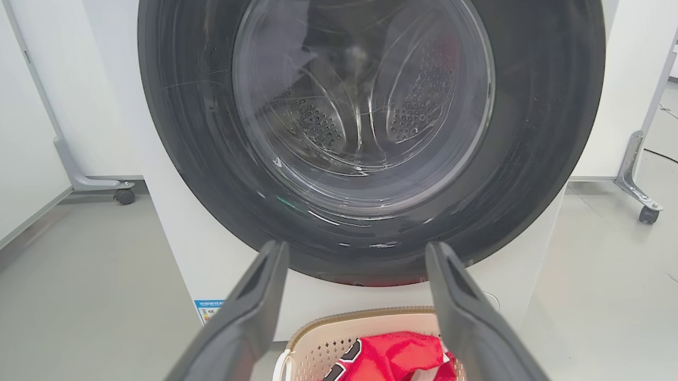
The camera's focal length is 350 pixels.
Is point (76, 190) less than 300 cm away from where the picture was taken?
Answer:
Yep.
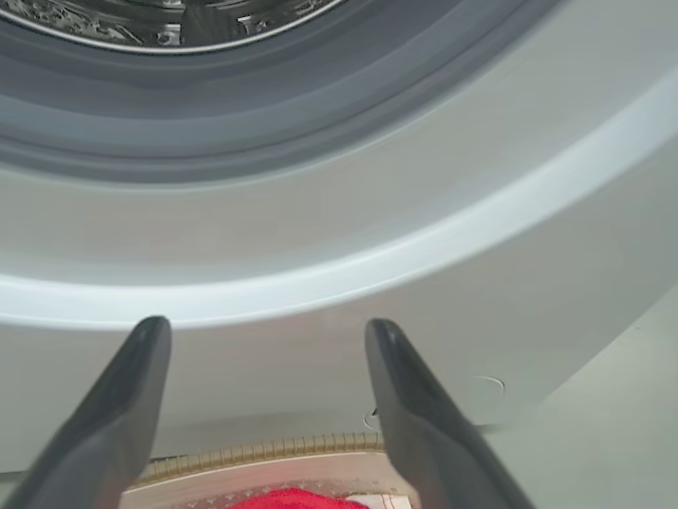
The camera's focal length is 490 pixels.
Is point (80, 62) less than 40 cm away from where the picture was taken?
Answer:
Yep.
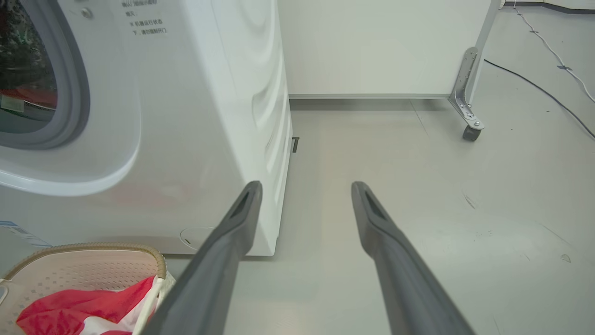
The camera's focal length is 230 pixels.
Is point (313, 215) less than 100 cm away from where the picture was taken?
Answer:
Yep.
